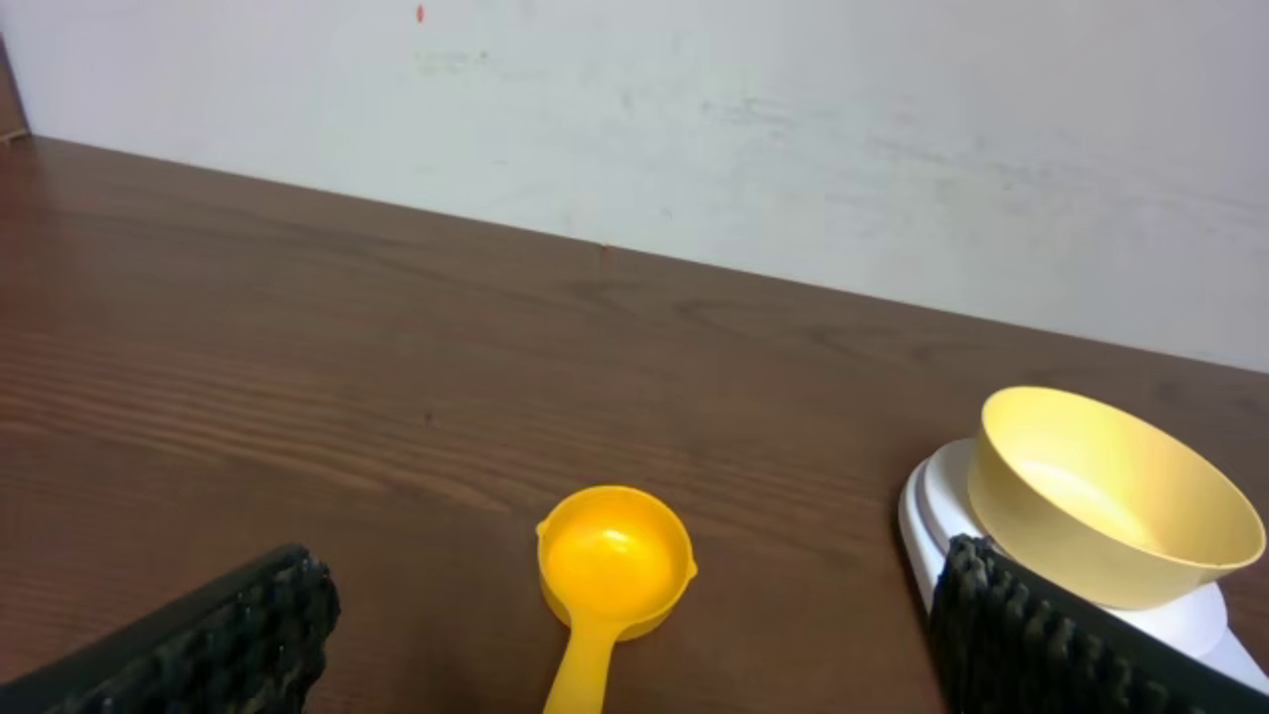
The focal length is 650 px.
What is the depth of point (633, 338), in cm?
47.3
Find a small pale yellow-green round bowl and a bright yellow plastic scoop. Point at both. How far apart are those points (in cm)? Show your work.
Small pale yellow-green round bowl: pixel (1103, 504), depth ≈ 33.8 cm
Bright yellow plastic scoop: pixel (615, 546), depth ≈ 29.5 cm
Offset across the image ≈ 25.7 cm
Depth offset = 33.8 − 29.5 = 4.3 cm
Straight-line distance = √(offset across the image² + depth offset²) = √(25.7² + 4.3²) = 26.1 cm
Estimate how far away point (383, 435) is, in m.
0.346
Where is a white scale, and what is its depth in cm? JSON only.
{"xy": [1186, 623], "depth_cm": 28.5}
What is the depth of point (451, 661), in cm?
24.9
